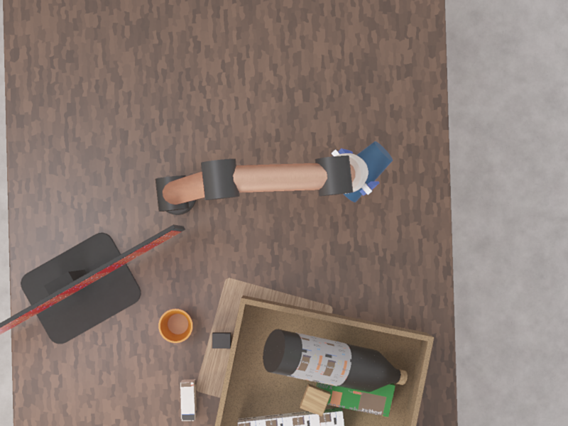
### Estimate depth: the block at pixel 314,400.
about 11 feet

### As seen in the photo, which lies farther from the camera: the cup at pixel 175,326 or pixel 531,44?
pixel 531,44

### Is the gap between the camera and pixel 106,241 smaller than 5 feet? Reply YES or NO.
NO

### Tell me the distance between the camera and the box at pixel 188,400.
about 11 feet

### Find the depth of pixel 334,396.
about 11 feet

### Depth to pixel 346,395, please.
about 11 feet

